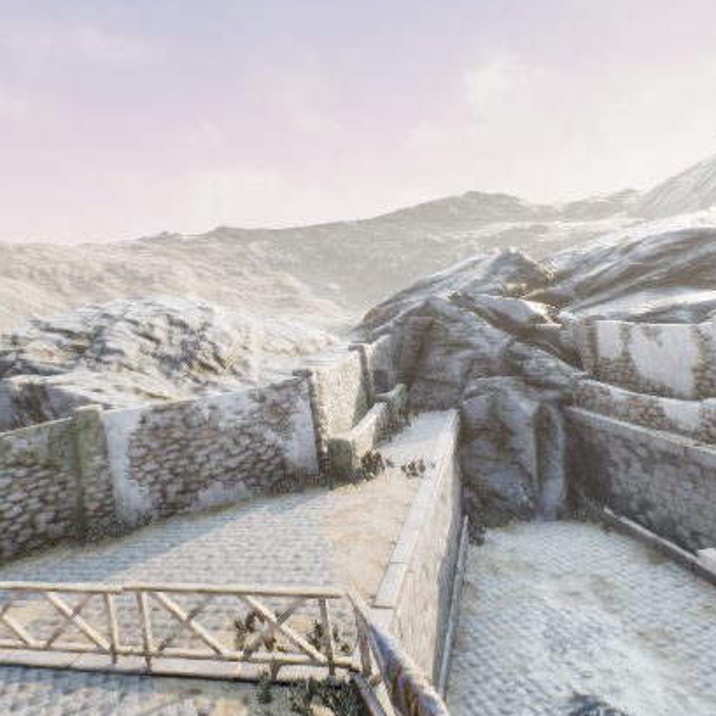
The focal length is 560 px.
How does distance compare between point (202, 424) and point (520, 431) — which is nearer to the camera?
point (202, 424)

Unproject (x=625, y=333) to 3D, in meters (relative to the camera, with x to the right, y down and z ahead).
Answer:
(8.87, -0.89, 19.08)

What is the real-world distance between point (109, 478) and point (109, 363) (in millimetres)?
7697

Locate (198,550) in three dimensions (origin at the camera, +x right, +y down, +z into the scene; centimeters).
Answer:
(-357, 422, 1279)

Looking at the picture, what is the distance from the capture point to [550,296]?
96.9ft

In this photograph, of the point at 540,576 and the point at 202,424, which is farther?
the point at 540,576

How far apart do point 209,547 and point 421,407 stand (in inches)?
522

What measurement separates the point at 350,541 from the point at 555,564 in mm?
7765

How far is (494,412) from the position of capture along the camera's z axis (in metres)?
21.6

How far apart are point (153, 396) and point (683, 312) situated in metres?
20.9

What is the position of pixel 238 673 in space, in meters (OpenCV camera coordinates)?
(-1.71, 4.40, 8.34)

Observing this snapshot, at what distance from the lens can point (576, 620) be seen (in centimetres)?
1434

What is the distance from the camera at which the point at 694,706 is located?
1138 cm

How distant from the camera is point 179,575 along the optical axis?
38.4 ft

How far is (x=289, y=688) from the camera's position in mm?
7813

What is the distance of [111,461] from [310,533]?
5.69m

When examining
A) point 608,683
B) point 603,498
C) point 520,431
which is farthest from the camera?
point 520,431

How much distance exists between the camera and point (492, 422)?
2151cm

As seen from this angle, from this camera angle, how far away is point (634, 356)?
18880mm

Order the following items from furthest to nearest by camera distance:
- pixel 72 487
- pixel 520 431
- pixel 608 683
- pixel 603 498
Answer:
pixel 520 431, pixel 603 498, pixel 72 487, pixel 608 683

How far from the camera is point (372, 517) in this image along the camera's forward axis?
528 inches

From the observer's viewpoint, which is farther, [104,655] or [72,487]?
[72,487]

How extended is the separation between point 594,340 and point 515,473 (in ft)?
18.4
